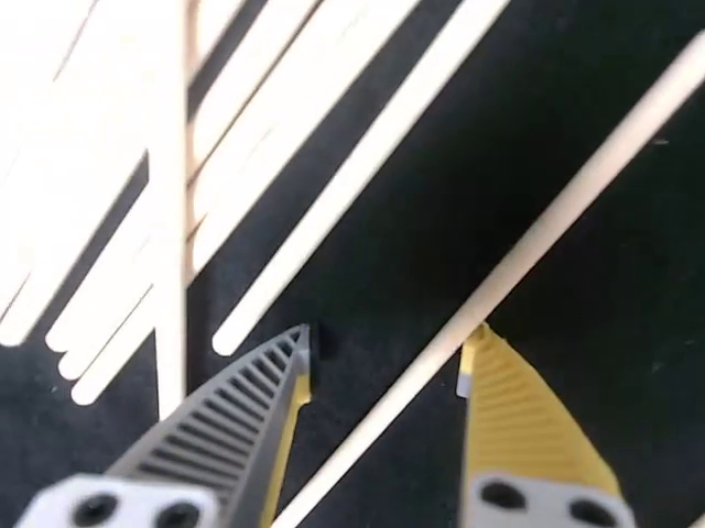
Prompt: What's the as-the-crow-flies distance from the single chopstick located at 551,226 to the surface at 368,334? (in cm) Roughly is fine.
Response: Best guess: 6 cm.

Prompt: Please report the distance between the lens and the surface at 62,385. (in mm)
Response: Its depth is about 158 mm.

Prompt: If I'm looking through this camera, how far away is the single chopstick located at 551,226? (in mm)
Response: Looks like 121 mm.

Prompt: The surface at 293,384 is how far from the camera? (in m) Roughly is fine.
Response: About 0.11 m.

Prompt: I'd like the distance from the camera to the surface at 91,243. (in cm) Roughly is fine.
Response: It's about 14 cm away.

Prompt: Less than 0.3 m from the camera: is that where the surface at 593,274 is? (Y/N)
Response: Y

